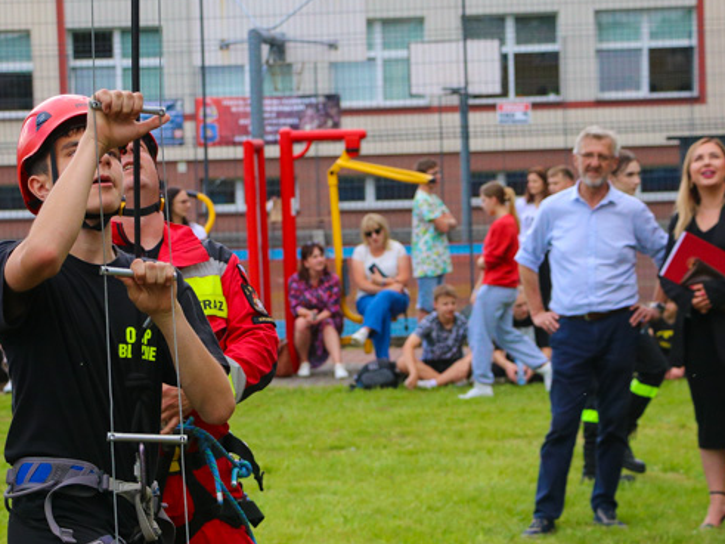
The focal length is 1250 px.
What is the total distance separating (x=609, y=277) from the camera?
22.6 feet

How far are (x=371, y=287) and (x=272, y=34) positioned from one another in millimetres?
9160

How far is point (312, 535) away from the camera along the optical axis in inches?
264

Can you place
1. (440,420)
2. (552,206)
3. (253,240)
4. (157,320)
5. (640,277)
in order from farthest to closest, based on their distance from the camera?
(640,277)
(253,240)
(440,420)
(552,206)
(157,320)

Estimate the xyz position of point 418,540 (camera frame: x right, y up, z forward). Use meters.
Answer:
(0.30, -1.42, 6.63)

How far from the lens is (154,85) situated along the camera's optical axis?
19.2 metres

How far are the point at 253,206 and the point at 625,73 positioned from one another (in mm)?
14549

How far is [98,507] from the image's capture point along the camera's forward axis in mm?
2935

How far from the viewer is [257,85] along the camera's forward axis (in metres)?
17.9

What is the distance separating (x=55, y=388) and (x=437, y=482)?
5195 mm

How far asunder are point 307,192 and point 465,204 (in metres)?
7.11

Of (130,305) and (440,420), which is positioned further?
(440,420)

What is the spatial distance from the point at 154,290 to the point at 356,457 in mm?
6234

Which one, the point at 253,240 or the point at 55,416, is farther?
the point at 253,240

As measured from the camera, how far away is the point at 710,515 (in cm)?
682

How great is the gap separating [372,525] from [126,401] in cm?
405

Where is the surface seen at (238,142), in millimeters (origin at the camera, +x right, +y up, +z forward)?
(-2079, 2165, 20891)

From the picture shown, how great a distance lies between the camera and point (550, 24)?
23934mm

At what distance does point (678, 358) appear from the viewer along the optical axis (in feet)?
22.3

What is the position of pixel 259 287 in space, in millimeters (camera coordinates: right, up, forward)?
(-1074, -161, 12943)

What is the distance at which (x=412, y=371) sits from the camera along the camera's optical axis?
39.6 feet

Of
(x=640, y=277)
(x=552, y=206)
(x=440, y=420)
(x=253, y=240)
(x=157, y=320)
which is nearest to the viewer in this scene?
(x=157, y=320)

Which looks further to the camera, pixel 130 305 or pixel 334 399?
pixel 334 399
